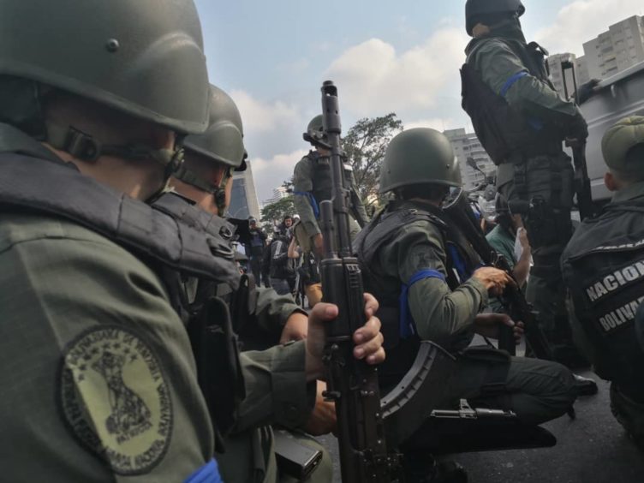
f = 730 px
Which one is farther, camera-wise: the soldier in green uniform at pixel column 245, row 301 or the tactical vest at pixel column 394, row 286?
the tactical vest
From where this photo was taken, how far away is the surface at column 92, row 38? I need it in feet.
3.4 ft
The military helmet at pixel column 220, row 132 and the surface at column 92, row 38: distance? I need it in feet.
1.9 ft
